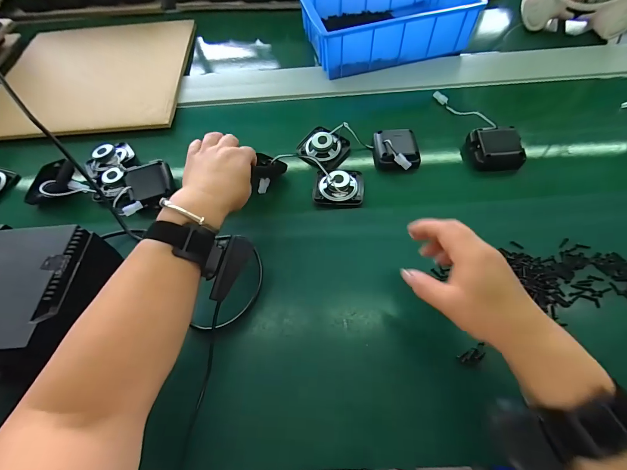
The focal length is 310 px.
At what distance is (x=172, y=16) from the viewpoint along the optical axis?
0.760 m

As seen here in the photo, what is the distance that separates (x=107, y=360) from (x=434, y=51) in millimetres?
678

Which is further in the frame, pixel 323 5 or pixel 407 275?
pixel 323 5

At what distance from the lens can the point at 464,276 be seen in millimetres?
262

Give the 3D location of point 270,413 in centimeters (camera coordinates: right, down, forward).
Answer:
(-5.2, 21.4, 37.5)

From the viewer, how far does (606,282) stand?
369 millimetres

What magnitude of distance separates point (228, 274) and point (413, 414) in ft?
0.890

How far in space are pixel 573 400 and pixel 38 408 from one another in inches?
14.33

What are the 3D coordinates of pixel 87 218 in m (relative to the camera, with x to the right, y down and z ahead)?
(-0.372, -0.027, 0.513)

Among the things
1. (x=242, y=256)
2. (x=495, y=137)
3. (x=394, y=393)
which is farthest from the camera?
(x=495, y=137)

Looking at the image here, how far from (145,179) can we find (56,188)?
0.425ft

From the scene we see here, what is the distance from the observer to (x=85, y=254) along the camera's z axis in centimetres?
34.7

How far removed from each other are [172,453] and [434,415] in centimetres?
28.0

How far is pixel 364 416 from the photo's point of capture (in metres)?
0.382

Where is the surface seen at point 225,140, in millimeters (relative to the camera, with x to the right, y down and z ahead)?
(-109, -117, 386)

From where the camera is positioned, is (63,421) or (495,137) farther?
(495,137)

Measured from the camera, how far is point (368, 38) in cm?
53.5

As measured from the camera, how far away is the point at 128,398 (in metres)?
0.238

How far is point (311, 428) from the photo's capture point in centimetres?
37.8

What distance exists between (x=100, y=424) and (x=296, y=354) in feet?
0.751

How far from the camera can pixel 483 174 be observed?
1.573 feet

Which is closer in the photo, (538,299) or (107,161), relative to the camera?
(538,299)

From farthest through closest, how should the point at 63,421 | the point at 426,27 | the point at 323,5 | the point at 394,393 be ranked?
the point at 323,5 > the point at 426,27 > the point at 394,393 > the point at 63,421
